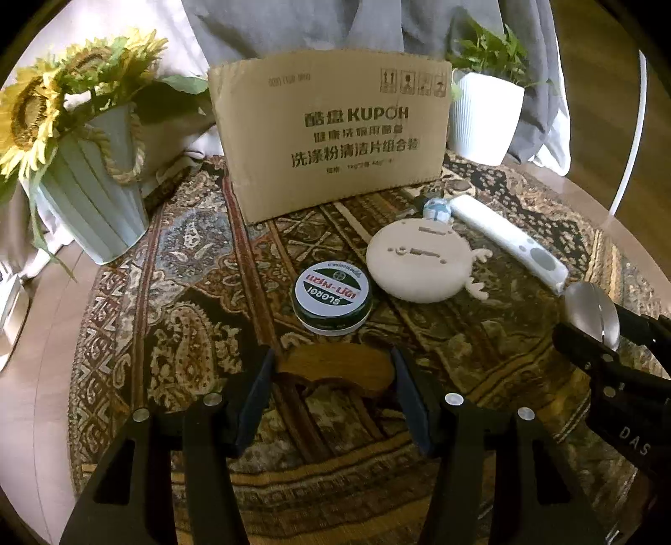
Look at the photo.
Input: Figure out the depth difference between the point at x=487, y=133 and the closer point at x=475, y=344
Reply in plain English.
Output: It's 159 mm deeper.
Input: From the camera, how far is the point at x=394, y=210? Reply in plain English.
Output: The camera is 236 mm from the point at x=394, y=210.
Input: Based on this photo, what's the distance between the point at x=328, y=188 and the point at x=431, y=82? Reply in plain English.
Output: ~153 mm
Input: At what distance from the camera does the point at x=328, y=188 appear? Reply in plain English.
Output: Depth: 230 mm.
Input: Report the depth value at the point at x=431, y=82. Reply in plain English.
Output: Depth: 176 mm.
Input: Please determine how far apart the point at x=394, y=210 and the point at x=549, y=282 are. Reply in plain English.
Output: approx 159 mm
